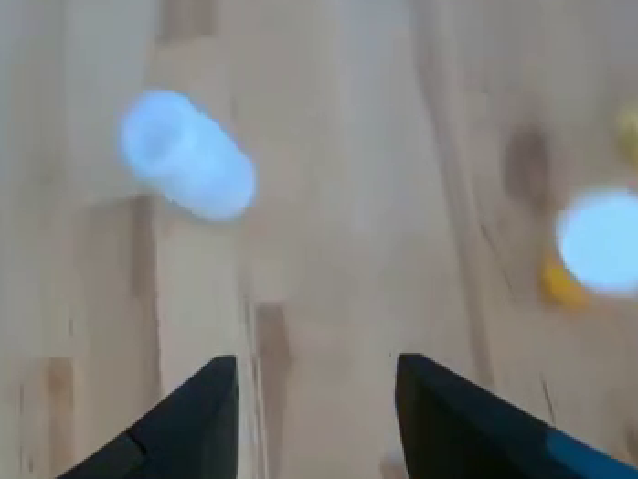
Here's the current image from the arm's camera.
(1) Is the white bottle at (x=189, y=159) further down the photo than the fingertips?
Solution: no
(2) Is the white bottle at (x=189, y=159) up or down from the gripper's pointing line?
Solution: up
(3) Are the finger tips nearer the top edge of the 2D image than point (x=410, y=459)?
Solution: yes
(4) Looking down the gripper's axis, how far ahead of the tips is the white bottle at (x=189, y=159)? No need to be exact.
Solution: 4 inches
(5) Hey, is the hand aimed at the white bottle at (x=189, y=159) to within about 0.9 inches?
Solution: no
